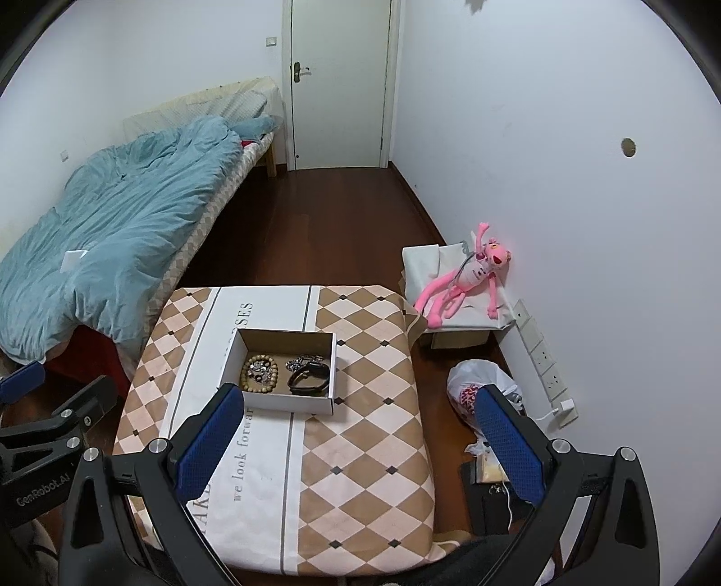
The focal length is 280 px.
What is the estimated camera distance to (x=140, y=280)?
0.522 meters

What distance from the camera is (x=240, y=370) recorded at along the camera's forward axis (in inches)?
18.43

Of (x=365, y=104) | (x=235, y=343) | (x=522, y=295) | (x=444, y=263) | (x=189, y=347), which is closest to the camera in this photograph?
(x=235, y=343)

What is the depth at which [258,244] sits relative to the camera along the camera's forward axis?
4.984 feet

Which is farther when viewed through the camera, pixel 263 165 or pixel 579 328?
pixel 263 165

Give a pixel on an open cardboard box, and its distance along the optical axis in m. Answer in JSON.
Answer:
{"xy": [289, 401], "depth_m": 0.391}

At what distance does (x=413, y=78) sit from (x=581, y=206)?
5.406ft

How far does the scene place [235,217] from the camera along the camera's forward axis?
173.7cm

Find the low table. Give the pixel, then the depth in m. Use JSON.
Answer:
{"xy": [370, 451], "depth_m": 0.391}

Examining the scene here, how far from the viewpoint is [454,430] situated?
2.715ft

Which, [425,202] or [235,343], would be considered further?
[425,202]

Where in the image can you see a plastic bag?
(476, 383)

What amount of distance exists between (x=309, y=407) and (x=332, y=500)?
152 mm

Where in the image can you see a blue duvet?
[113, 235]

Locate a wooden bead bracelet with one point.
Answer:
(259, 373)

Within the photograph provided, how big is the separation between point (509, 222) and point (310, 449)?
916 mm

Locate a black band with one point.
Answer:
(309, 379)

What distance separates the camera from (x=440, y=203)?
4.756 ft

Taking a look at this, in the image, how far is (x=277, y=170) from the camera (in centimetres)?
230.5

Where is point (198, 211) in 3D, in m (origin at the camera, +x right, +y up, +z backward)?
(-0.558, 0.331, -0.811)

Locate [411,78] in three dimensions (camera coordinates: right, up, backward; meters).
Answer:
(0.383, 1.646, -1.483)

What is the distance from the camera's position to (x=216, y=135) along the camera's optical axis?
1240 mm

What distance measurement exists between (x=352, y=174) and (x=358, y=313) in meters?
2.075
